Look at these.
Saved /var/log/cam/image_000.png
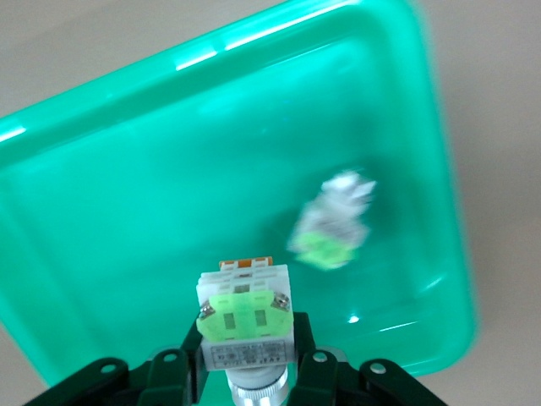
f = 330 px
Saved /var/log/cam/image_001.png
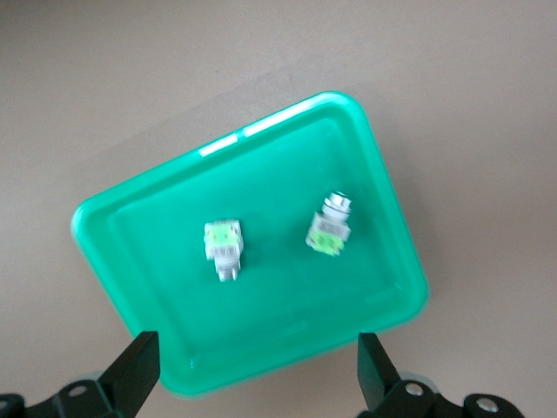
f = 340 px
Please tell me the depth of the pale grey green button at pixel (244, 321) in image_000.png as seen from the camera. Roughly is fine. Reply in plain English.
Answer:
The pale grey green button at pixel (244, 321) in image_000.png sits about 124 millimetres away.
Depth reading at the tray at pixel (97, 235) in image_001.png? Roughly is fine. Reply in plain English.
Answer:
366 millimetres from the camera.
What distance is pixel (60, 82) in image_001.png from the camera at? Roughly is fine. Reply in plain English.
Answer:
Pixel (60, 82) in image_001.png sits about 355 millimetres away.
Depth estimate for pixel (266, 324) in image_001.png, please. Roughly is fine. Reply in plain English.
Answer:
Approximately 424 millimetres.
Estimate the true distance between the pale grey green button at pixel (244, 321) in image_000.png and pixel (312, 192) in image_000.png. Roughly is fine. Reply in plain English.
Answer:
I'd say 122 millimetres.
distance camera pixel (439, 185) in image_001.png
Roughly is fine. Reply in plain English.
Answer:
It's about 376 millimetres away.
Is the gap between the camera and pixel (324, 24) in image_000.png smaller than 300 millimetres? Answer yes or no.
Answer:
Yes
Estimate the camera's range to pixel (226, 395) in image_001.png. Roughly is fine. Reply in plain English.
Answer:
459 millimetres.
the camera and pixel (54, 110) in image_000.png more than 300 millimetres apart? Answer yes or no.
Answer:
No
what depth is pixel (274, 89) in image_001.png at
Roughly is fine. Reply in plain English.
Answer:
The depth is 353 millimetres.
